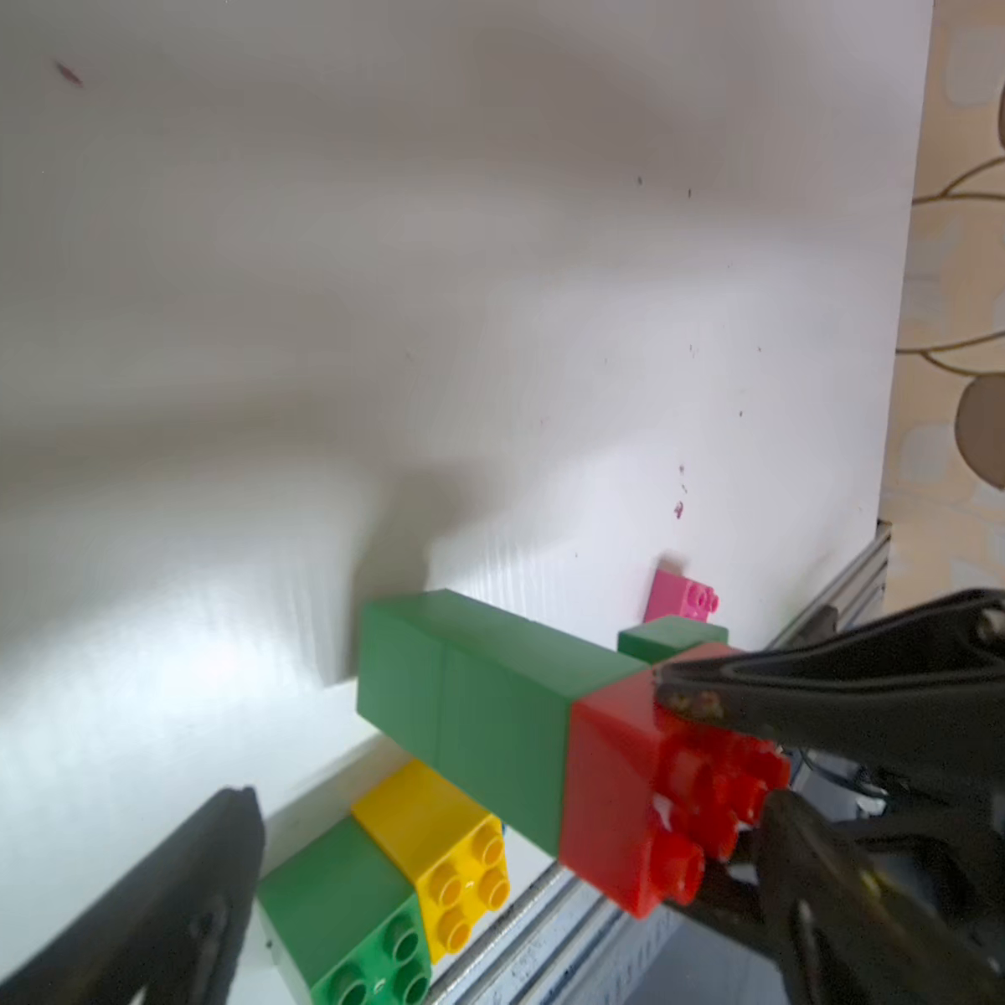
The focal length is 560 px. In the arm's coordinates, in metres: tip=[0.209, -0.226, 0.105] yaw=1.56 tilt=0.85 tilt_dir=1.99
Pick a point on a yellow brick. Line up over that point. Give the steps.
Yellow brick: at (430, 828)
Going straight down, the gripper lands at: (287, 666)
Offset right in the image ≈ 0.030 m
Offset up in the image ≈ -0.050 m
Image right, in the arm's axes = (cos(yaw), sin(yaw)) = (cos(1.56), sin(1.56)) = (0.011, 1.000)
Image up, in the arm's axes = (-sin(yaw), cos(yaw)) = (-1.000, 0.011)
Move = offset right · image right + offset up · image up = 0.030 · (0.011, 1.000) + (-0.050) · (-1.000, 0.011) = (0.050, 0.029) m
New position = tip + move = (0.209, -0.226) + (0.050, 0.029) = (0.259, -0.197) m
Distance to move = √(0.050² + 0.029²) = 0.058 m
Lined up before the move (within 0.02 m)? 0.058 ≥ 0.02, so no
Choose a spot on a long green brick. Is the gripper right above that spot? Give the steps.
Long green brick: at (475, 678)
Going straight down, the gripper lands at: (287, 666)
Offset right in the image ≈ 0.024 m
Offset up in the image ≈ 0.004 m
Image right, in the arm's axes = (cos(yaw), sin(yaw)) = (cos(1.56), sin(1.56)) = (0.011, 1.000)
Image up, in the arm's axes = (-sin(yaw), cos(yaw)) = (-1.000, 0.011)
Move = offset right · image right + offset up · image up = 0.024 · (0.011, 1.000) + 0.004 · (-1.000, 0.011) = (-0.004, 0.024) m
New position = tip + move = (0.209, -0.226) + (-0.004, 0.024) = (0.205, -0.202) m
Distance to move = √((-0.004)² + 0.024²) = 0.024 m
Lined up (within 0.02 m)? 0.024 ≥ 0.02, so no
